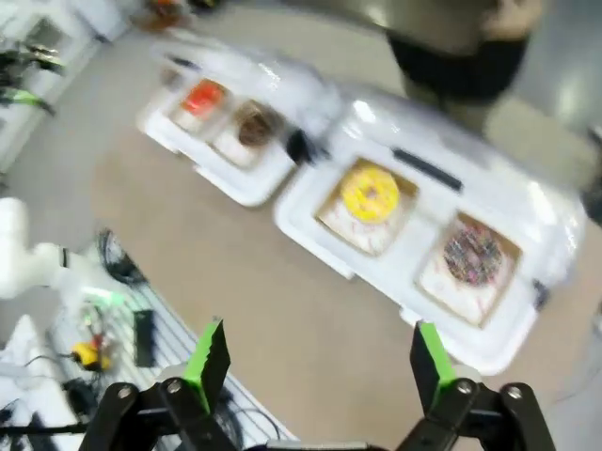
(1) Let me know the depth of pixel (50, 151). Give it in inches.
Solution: Maybe 99.3 inches.
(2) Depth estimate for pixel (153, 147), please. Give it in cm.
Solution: 80.5 centimetres.
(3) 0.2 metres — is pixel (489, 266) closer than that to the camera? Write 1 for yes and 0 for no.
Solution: 0
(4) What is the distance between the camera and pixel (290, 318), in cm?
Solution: Somewhere near 56.0 centimetres.
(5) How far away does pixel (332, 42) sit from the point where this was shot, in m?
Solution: 1.989 metres.
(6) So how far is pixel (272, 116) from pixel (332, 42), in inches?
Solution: Approximately 65.0 inches.
